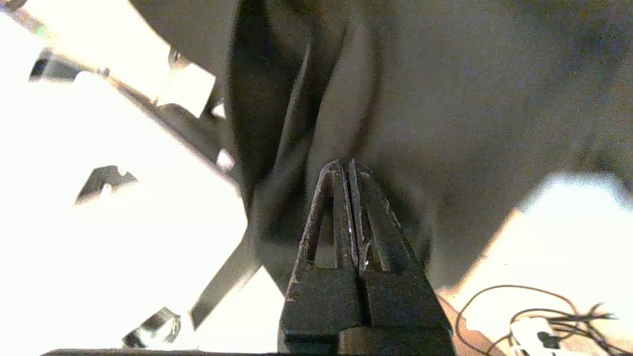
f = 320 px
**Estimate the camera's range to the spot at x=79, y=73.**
around 10.9 in

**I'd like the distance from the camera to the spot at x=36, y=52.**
around 10.6 in

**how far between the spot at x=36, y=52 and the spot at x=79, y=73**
around 1.4 in

